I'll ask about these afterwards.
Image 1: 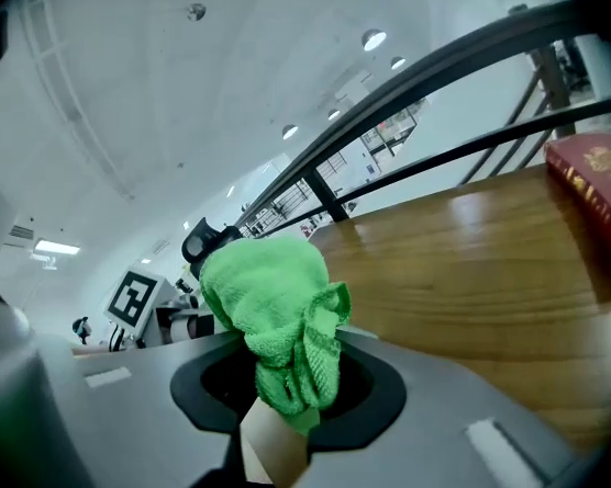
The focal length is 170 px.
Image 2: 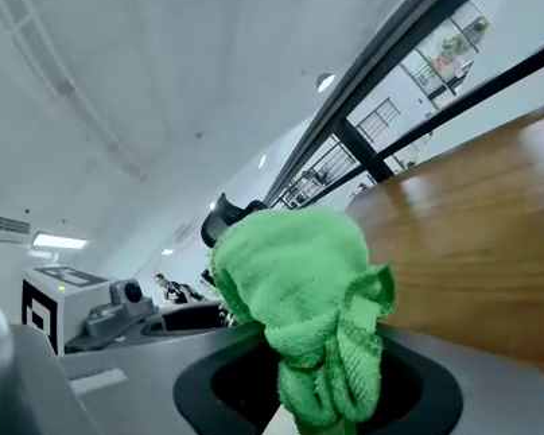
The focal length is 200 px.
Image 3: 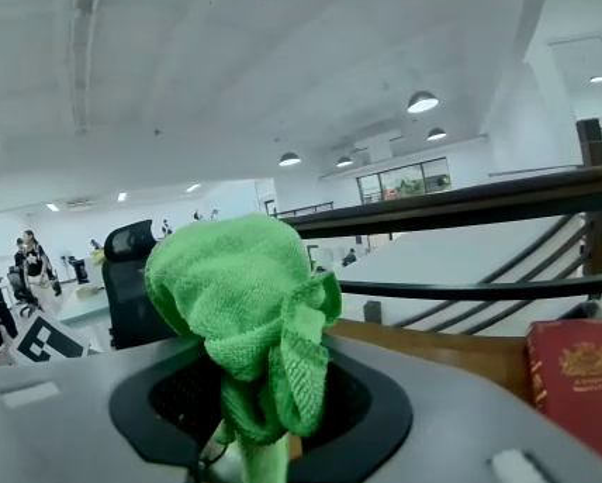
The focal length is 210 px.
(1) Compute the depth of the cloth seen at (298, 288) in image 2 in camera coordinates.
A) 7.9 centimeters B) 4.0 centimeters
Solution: A)
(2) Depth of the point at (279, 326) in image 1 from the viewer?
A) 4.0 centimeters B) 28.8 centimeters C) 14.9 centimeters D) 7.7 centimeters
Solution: D)
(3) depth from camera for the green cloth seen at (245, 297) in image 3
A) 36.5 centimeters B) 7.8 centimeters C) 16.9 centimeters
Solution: B)
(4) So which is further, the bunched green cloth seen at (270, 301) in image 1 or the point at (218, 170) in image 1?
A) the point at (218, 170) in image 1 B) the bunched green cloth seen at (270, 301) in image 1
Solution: A)
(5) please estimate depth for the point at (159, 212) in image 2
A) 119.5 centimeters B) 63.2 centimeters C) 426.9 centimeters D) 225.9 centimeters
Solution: C)
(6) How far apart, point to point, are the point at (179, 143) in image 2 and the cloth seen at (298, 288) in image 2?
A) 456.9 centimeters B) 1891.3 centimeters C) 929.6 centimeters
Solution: A)
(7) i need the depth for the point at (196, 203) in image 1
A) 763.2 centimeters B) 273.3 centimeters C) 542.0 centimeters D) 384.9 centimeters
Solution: D)
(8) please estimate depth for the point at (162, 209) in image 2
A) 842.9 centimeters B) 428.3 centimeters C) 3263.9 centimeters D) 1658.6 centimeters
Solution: B)
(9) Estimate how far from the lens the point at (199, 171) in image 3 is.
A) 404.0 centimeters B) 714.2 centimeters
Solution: A)
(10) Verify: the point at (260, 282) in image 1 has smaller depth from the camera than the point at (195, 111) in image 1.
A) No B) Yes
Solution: B)
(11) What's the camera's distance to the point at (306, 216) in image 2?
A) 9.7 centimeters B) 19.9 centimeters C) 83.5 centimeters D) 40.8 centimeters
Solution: A)
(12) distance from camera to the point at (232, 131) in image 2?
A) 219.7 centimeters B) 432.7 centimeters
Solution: B)
